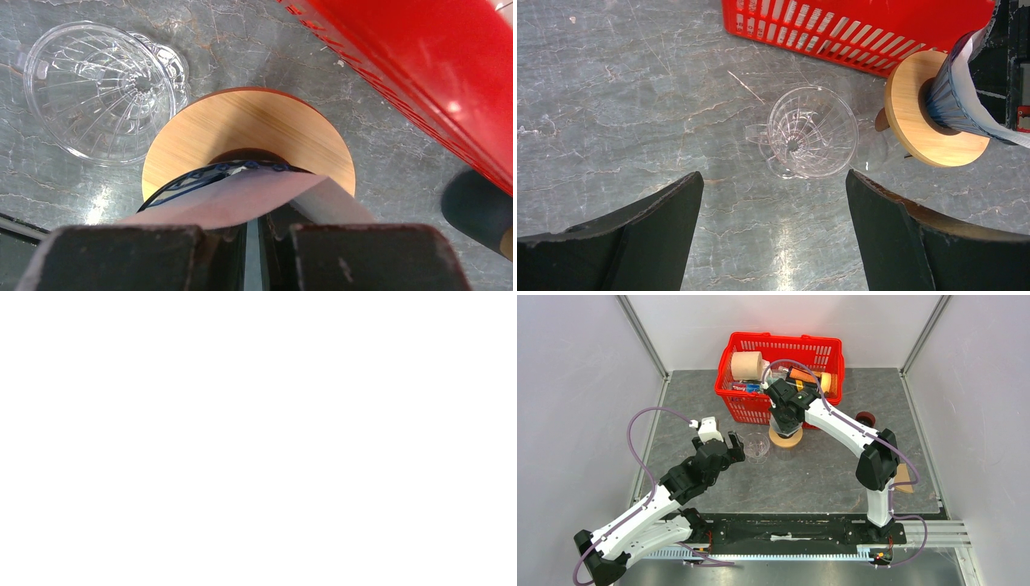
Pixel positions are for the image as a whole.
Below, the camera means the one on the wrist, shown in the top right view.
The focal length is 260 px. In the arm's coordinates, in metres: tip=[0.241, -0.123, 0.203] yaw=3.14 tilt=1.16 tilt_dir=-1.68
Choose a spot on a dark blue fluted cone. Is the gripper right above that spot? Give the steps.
Dark blue fluted cone: pixel (943, 97)
Spot straight below the gripper: (738, 200)
Offset right in the image ≈ 0.146 m
Offset up in the image ≈ 0.073 m
Image right, in the arm's axes = (cos(yaw), sin(yaw)) = (cos(3.14), sin(3.14)) = (-1.000, 0.002)
Image up, in the arm's axes = (-sin(yaw), cos(yaw)) = (-0.002, -1.000)
Move = offset right × image right + offset up × image up = 0.146 × (-1.000, 0.002) + 0.073 × (-0.002, -1.000) = (-0.146, -0.073) m
Goal = tip + move = (0.241, -0.123) + (-0.146, -0.073) = (0.095, -0.196) m
Distance to move = √((-0.146)² + (-0.073)²) = 0.163 m
Lined up (within 0.02 m)? 0.163 ≥ 0.02, so no
